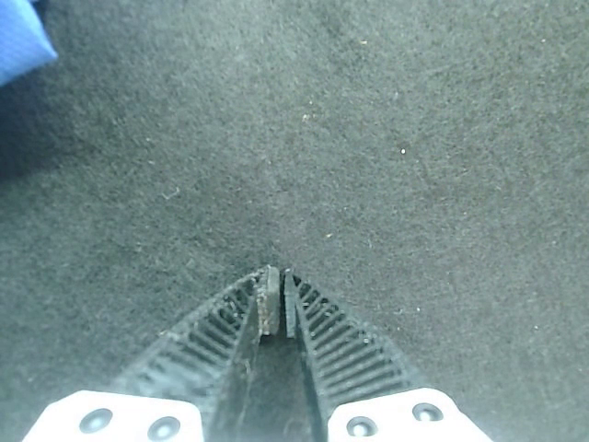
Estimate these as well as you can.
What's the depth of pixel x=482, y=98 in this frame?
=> 4.9 inches from the camera.
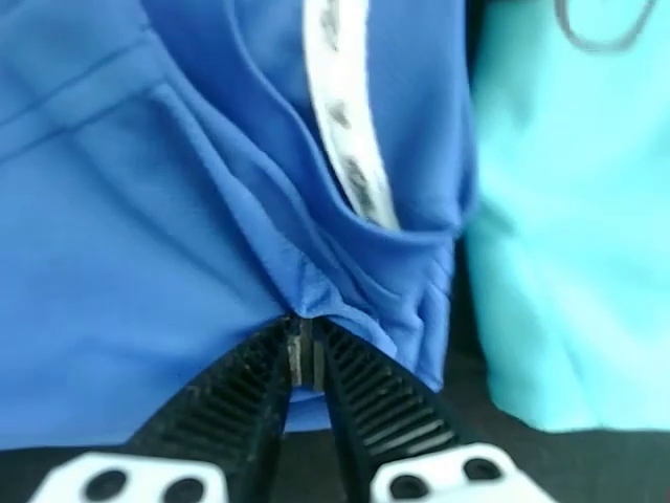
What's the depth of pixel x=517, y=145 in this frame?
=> 4.2 inches from the camera.
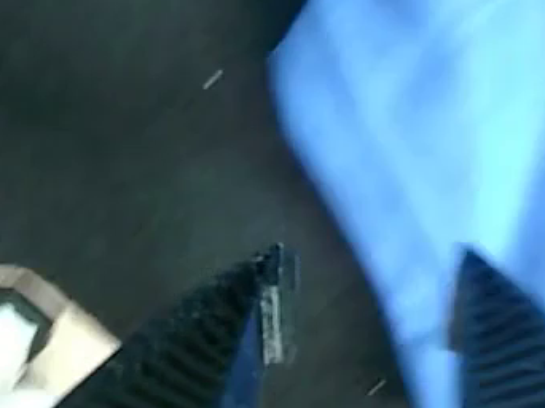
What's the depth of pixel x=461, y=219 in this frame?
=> 6.0 inches from the camera.
